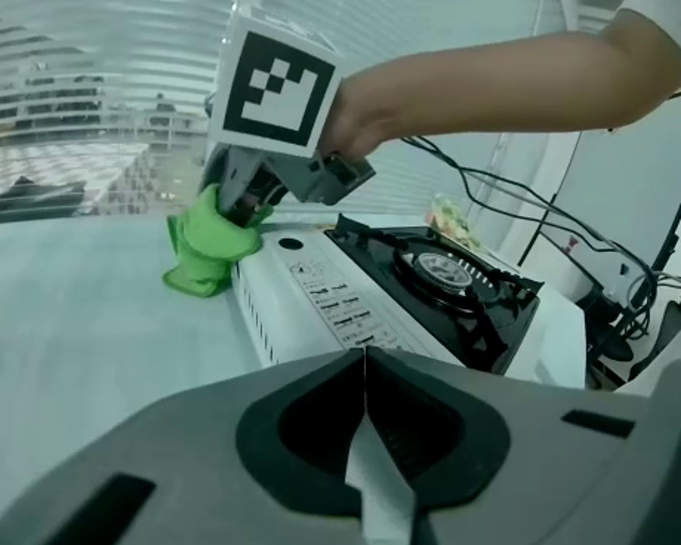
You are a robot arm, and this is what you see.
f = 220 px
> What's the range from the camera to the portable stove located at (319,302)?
0.151 m
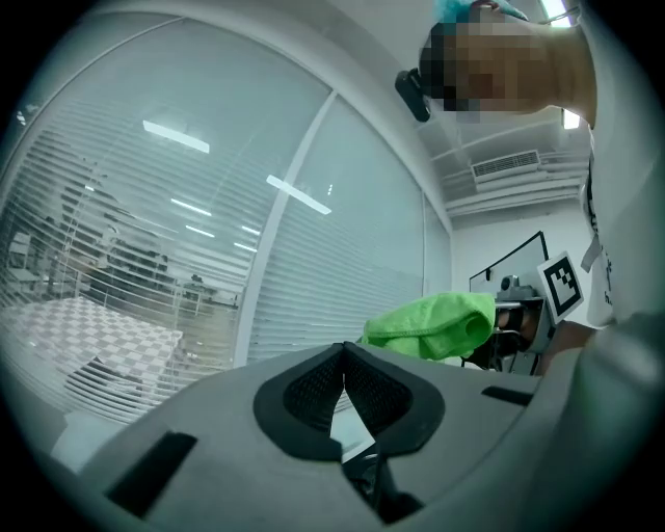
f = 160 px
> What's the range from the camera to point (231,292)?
0.343 m
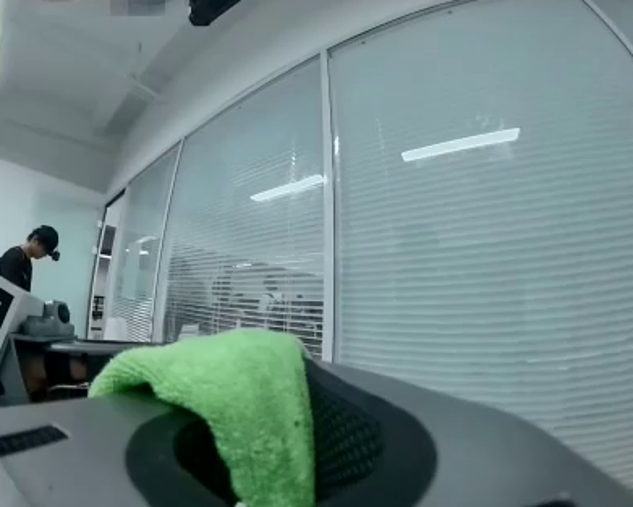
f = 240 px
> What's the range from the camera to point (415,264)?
0.605 m
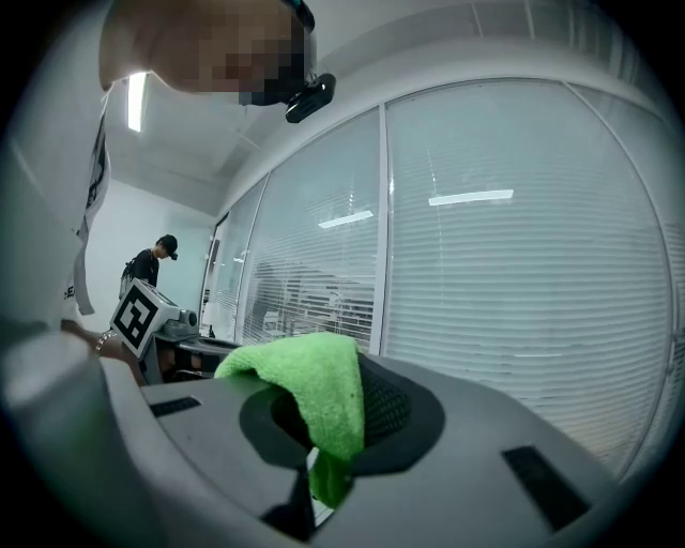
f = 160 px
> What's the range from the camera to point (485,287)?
0.330 m
